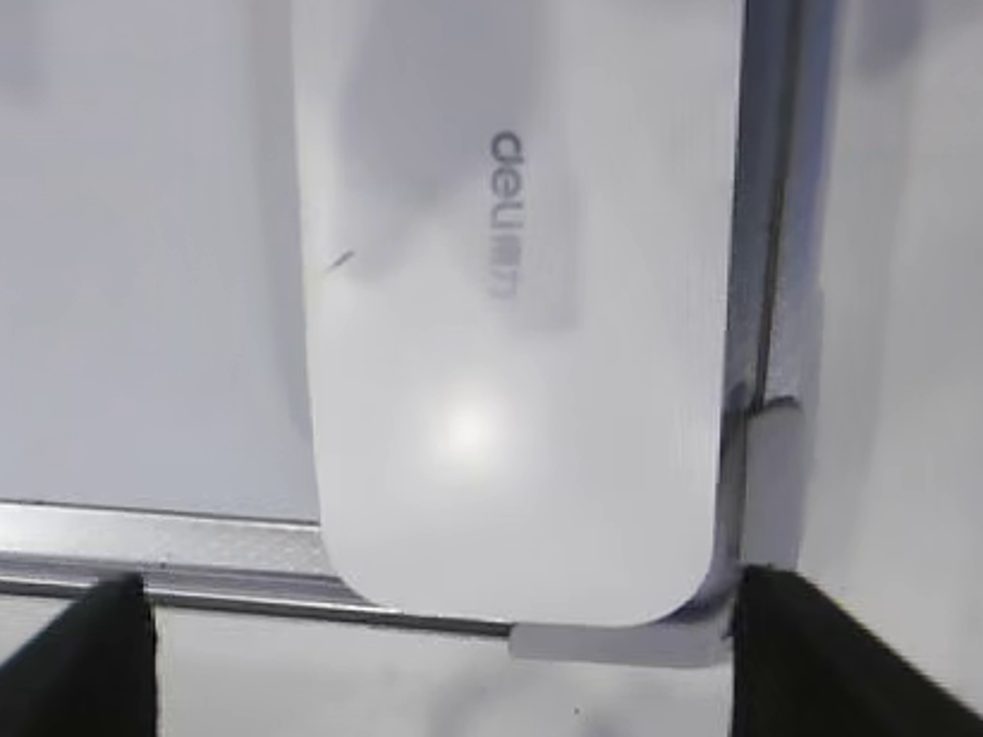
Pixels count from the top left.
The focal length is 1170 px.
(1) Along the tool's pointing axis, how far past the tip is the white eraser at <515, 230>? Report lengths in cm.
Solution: 6.0 cm
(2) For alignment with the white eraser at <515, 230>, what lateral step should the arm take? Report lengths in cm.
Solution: 1.2 cm right
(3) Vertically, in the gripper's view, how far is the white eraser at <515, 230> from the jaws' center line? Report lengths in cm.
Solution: 2.7 cm up
